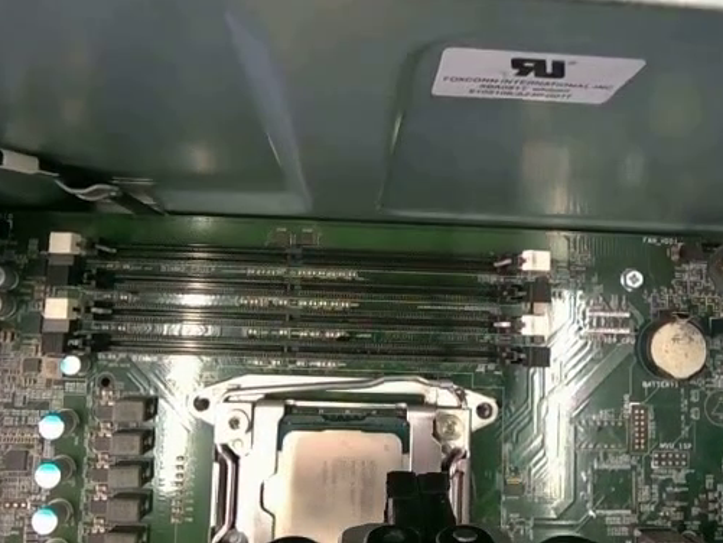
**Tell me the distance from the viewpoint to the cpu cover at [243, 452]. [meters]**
0.185 m or so.

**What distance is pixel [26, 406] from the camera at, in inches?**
Roughly 7.4 in.

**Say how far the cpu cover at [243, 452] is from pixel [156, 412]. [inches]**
The distance is about 1.3 in.

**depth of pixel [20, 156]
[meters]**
Estimated at 0.151 m.

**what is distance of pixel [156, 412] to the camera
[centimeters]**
Maybe 18.9 cm.

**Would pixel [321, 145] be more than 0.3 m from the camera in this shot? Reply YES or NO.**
NO

